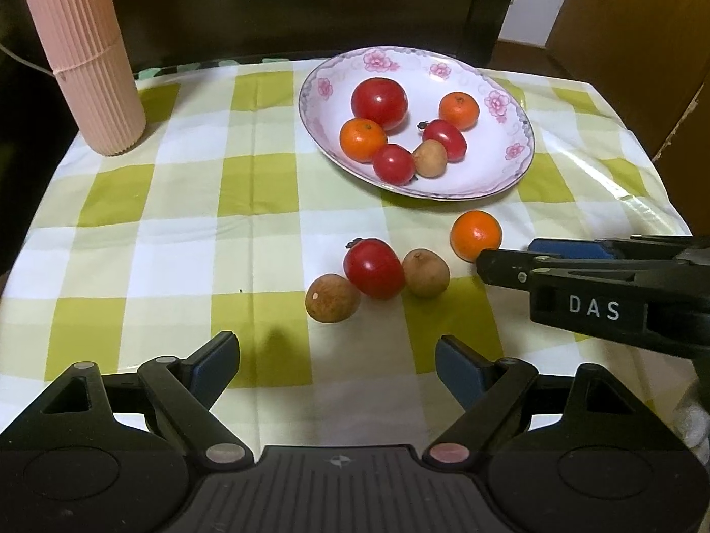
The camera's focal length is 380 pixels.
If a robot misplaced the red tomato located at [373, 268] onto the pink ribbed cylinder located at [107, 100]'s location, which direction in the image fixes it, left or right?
right
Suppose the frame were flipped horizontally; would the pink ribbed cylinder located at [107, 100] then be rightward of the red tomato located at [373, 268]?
yes
